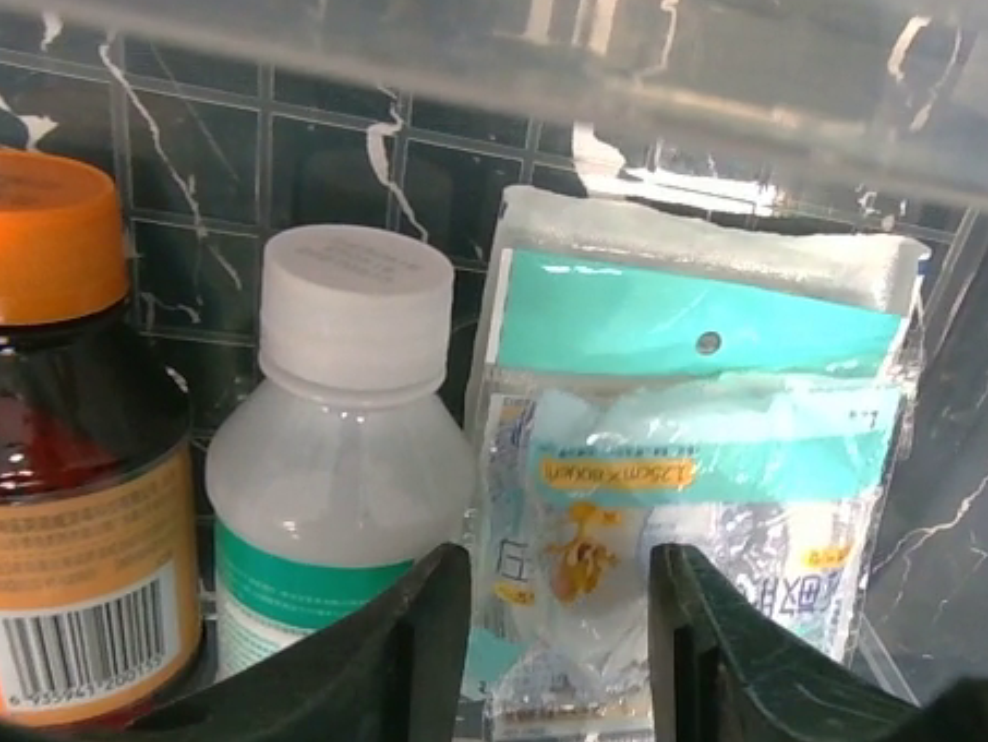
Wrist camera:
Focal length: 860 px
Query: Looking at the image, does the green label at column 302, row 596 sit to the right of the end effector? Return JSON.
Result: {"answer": false}
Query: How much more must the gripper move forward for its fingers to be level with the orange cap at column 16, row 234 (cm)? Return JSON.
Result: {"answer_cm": 1.2}
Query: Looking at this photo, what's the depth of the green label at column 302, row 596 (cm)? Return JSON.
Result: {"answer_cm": 13.9}
